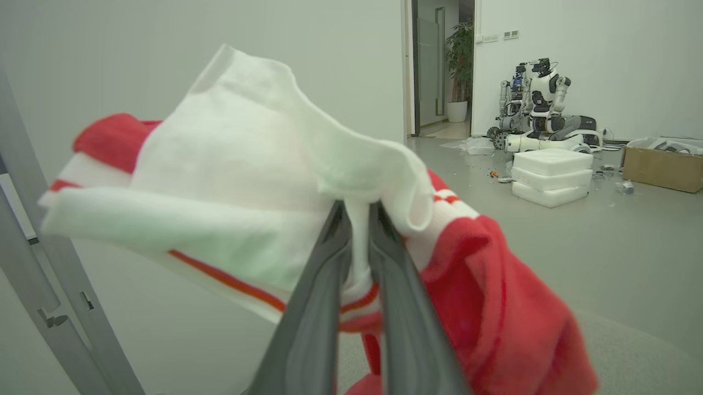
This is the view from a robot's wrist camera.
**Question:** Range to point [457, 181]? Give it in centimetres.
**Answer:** 249.2 cm

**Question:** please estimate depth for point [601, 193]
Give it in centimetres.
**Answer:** 195.6 cm

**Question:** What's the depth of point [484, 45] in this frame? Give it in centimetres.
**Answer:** 340.5 cm

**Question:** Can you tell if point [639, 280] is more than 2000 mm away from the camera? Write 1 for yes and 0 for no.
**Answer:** 0

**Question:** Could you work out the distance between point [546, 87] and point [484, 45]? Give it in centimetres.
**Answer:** 108.0 cm

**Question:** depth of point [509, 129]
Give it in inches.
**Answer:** 137.4 in

